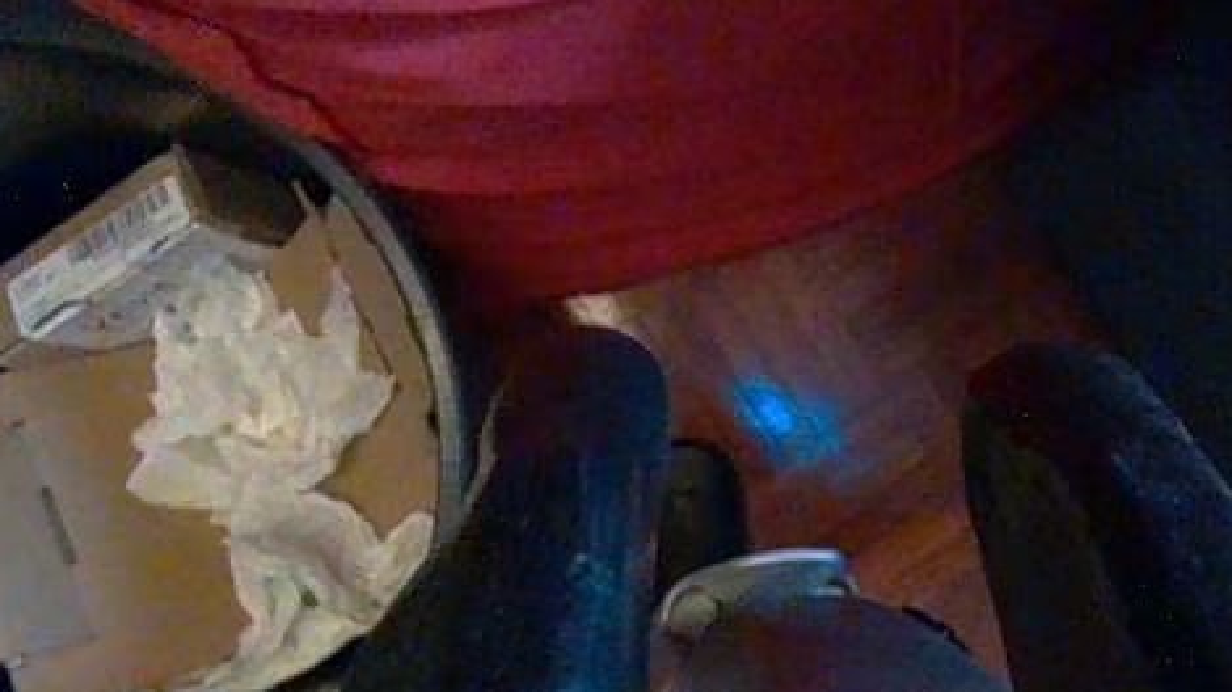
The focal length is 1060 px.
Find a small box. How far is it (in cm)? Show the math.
Location: (85, 287)
Edge pixels: (92, 206), (157, 305)
Span in pixels = √((157 − 92)² + (305 − 206)²) = 118 px
Real span ≈ 5.2 cm
Distance from the camera = focal length × real span / span in pixels = 1060 × 5.2 / 118 = 46.7 cm
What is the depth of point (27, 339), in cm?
47.3
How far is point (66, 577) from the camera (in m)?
0.455
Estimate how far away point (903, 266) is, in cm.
63.8
